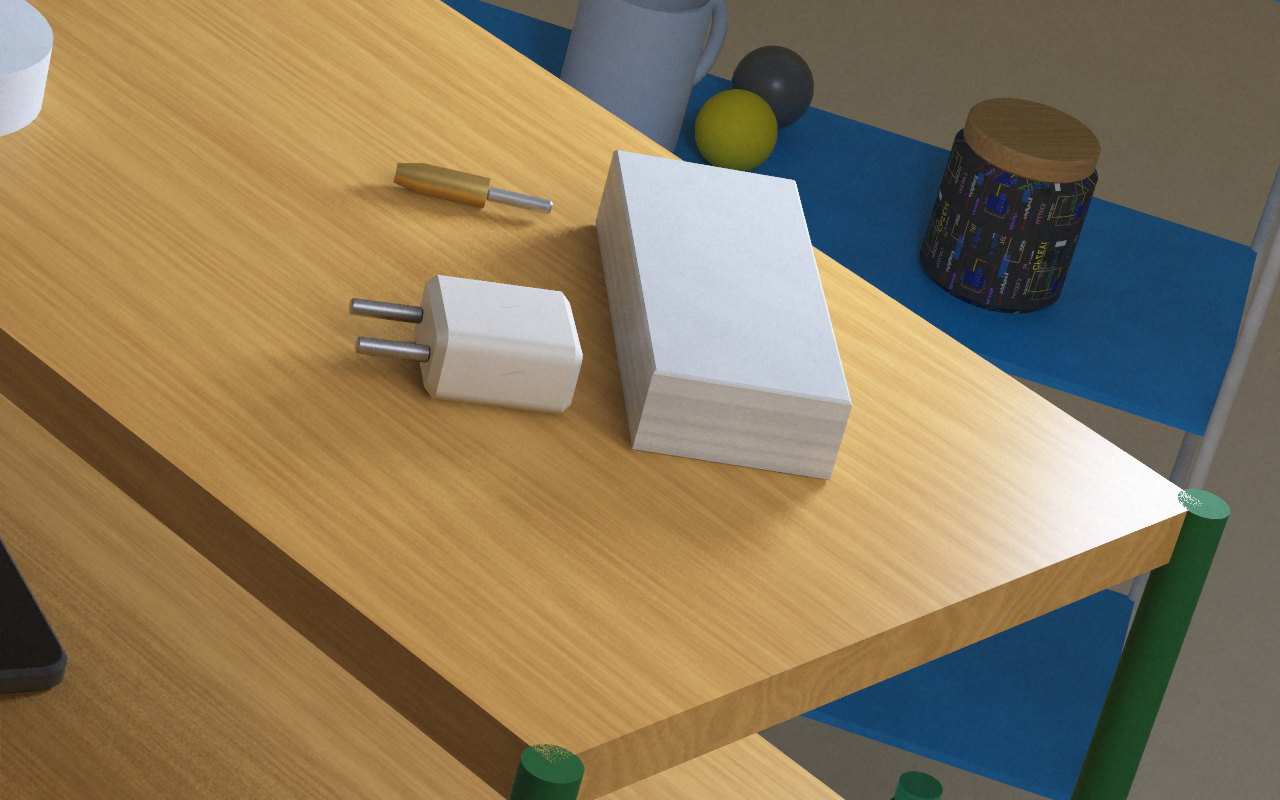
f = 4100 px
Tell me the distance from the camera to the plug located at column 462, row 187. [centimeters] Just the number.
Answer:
111.1
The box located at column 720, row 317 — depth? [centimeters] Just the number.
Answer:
104.3
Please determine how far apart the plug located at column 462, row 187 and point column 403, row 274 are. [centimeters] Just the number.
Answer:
4.6
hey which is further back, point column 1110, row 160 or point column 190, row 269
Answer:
point column 1110, row 160
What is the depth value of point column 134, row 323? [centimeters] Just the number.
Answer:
102.0
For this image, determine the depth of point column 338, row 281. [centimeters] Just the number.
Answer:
106.3
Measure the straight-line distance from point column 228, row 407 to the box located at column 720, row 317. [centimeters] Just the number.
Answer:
13.2
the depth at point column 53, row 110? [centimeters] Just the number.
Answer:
110.7
